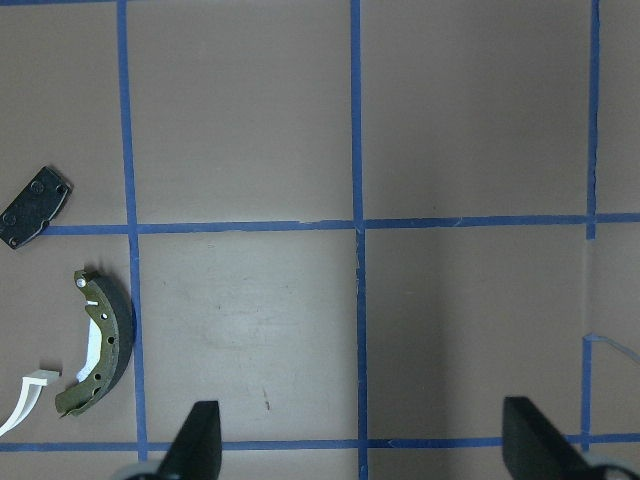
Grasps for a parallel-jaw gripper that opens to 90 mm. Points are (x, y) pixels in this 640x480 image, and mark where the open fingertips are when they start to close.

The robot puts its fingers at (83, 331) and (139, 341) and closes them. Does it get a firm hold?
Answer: Yes

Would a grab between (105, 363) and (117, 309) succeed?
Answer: No

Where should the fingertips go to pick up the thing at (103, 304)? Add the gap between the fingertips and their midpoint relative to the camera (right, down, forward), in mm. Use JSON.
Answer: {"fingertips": [[81, 336], [140, 349]], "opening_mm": 63, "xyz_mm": [-224, 107, 490]}

